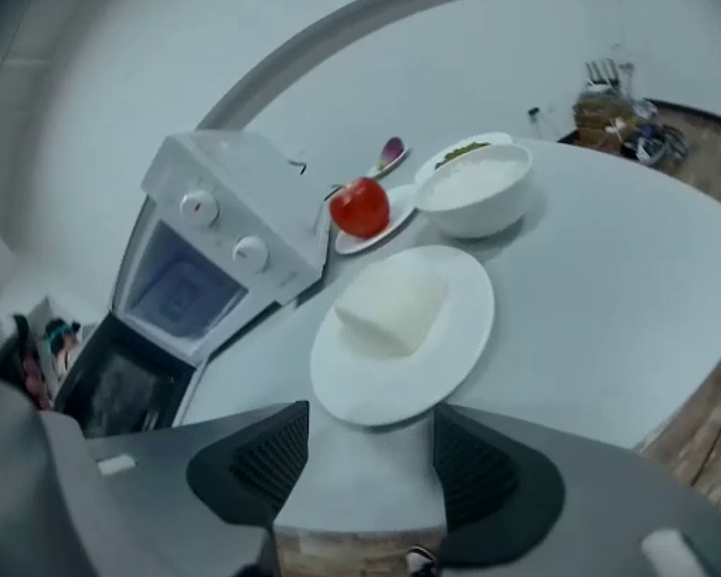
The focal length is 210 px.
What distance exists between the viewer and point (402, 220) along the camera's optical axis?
26.9 cm

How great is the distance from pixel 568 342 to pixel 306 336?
0.773 ft

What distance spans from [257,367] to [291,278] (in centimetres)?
13.1

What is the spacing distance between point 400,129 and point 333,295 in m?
1.281

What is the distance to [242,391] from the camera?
0.251 meters

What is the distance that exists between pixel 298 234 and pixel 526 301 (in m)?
0.265

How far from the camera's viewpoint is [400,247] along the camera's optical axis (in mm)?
241

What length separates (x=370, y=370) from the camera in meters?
0.148

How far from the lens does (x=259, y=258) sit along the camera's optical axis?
0.792 ft

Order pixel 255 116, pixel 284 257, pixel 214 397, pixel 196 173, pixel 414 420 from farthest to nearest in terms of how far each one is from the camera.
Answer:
pixel 255 116, pixel 214 397, pixel 284 257, pixel 196 173, pixel 414 420

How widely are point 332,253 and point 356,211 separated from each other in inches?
3.94

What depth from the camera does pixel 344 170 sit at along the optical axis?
1.194 m

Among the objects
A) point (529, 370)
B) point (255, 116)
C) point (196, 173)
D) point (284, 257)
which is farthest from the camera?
point (255, 116)

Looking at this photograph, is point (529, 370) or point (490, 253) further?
point (490, 253)

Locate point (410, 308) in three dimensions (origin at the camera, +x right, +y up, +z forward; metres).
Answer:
(0.033, -0.013, 0.138)

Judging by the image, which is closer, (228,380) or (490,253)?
(490,253)

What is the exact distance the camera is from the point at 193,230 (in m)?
0.215

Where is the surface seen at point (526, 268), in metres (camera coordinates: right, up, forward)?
(0.117, 0.016, 0.127)

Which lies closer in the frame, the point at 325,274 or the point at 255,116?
the point at 325,274

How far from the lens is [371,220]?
0.270 meters

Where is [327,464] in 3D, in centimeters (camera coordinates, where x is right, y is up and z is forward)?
(-2.4, -12.3, 12.3)

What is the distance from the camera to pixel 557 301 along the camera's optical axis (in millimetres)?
101

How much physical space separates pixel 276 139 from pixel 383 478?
1.428 m
